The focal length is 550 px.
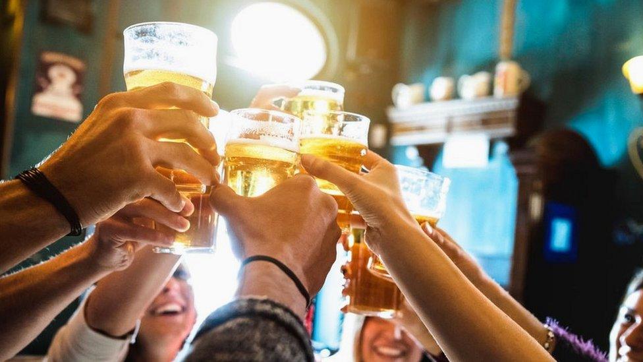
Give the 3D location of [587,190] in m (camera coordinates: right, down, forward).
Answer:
(2.38, 0.08, 4.90)

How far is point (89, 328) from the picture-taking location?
1.52 m

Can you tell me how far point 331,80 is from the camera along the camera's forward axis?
670 centimetres

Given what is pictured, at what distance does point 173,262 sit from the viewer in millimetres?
1452

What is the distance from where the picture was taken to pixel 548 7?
5.67 metres

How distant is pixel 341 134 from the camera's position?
1204 mm

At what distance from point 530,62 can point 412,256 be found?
17.7 ft

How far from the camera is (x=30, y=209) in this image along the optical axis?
92 cm

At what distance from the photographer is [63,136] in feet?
16.3

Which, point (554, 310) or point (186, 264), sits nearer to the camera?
point (186, 264)

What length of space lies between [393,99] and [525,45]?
76.7 inches

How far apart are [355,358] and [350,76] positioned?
493 cm

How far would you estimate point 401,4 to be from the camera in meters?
7.34

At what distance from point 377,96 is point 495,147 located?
192 centimetres

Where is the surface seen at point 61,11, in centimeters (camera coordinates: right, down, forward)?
(-233, -151, 489)

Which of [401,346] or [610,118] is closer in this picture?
[401,346]

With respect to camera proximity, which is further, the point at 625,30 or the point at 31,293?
the point at 625,30

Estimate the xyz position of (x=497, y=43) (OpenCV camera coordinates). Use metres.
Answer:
(1.99, -1.56, 6.21)

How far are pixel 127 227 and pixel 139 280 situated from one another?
0.28m

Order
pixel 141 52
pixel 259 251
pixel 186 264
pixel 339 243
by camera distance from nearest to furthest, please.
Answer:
pixel 259 251 < pixel 141 52 < pixel 339 243 < pixel 186 264

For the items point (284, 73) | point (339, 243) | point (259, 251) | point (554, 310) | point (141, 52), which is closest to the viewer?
point (259, 251)

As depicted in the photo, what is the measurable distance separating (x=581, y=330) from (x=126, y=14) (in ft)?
16.7

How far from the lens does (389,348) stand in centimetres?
237
